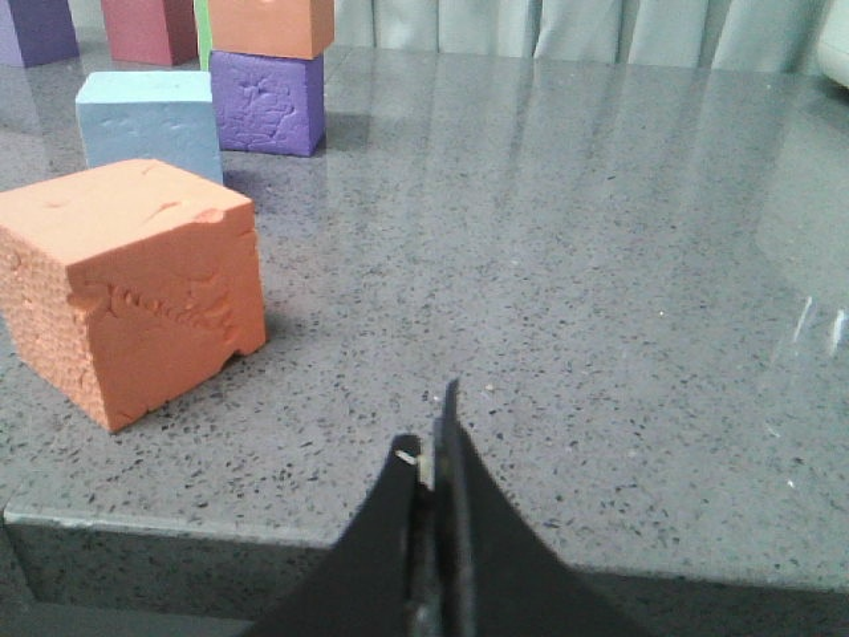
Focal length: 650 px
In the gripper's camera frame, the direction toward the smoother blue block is up.
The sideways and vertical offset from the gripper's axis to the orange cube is 3.4 inches to the left and 0.3 inches up.
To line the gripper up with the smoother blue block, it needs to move 5.1 inches to the left.
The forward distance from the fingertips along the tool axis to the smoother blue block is 8.5 inches.
